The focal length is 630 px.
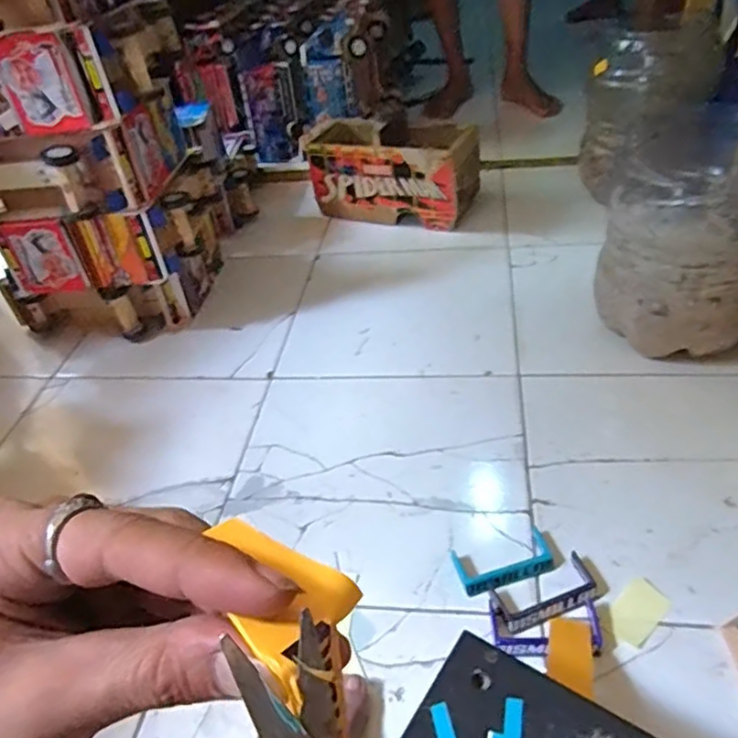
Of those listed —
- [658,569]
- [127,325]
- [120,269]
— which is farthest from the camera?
[127,325]

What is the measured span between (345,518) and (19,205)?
71.6 centimetres

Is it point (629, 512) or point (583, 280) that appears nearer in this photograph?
point (629, 512)

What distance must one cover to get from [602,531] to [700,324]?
0.332 meters

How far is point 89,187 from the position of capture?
3.065 feet

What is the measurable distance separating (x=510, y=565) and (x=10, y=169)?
2.948 ft

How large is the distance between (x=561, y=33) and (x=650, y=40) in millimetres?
1475

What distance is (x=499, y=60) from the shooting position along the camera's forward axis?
67.96 inches

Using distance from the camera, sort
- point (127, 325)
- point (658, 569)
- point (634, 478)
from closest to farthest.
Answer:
point (658, 569), point (634, 478), point (127, 325)

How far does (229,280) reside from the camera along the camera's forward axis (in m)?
1.266

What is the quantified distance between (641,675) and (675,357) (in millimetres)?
468

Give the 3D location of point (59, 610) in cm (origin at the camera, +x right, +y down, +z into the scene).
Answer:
(-9.0, 7.0, 18.3)

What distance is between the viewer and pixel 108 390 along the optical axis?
3.538 feet

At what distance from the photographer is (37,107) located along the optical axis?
2.860 ft

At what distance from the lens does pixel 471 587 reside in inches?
27.21

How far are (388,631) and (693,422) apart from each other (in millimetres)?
492

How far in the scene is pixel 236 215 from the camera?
1398 mm

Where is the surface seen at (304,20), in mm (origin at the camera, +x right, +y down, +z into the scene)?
(-154, -833, 1506)

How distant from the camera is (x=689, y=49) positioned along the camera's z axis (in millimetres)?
1206

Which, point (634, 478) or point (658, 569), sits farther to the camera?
point (634, 478)

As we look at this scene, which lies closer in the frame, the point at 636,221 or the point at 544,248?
the point at 636,221

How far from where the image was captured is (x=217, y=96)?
150.6 centimetres

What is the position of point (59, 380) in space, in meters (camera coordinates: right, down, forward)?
(-0.542, 0.020, 1.101)
